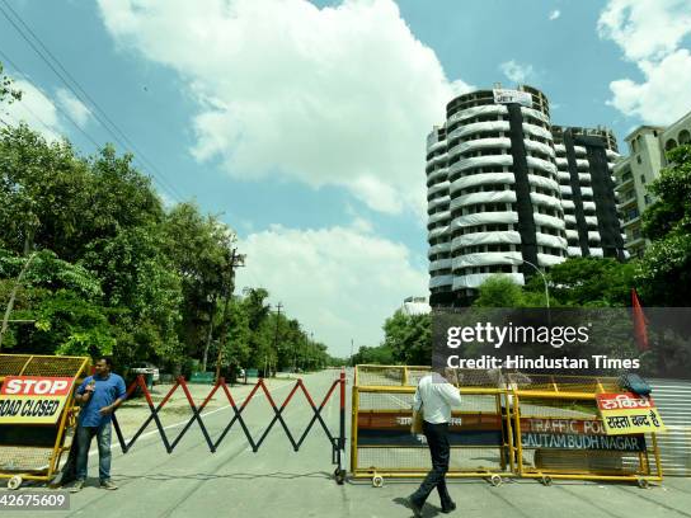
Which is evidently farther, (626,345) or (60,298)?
(626,345)

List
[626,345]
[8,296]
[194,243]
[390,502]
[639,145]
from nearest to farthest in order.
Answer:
[390,502] < [8,296] < [626,345] < [194,243] < [639,145]

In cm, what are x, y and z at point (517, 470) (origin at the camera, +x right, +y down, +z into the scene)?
(303, 371, 734)

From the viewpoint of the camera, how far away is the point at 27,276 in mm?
14776

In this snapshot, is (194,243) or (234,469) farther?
(194,243)

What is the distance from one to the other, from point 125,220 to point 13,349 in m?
6.53

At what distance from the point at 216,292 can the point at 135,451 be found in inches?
1179

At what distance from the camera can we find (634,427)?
7135 millimetres

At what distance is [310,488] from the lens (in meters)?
6.58

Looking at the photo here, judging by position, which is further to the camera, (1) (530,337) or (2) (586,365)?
(1) (530,337)

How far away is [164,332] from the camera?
23.9 meters

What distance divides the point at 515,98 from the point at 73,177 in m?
78.1

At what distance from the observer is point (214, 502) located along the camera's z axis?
5818 mm

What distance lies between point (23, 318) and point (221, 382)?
9344 mm

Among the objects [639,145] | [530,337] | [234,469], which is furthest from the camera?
[639,145]

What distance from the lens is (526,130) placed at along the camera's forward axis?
74.7m

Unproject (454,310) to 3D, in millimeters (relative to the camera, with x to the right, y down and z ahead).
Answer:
(15556, 7330, 60083)

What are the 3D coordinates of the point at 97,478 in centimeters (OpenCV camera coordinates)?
(-408, 361, 717)

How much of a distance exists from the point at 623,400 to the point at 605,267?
37198 mm

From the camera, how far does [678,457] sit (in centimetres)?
760

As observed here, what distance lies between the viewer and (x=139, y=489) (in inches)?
254

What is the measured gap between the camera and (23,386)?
7.25 metres

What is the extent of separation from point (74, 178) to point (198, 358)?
37508 mm
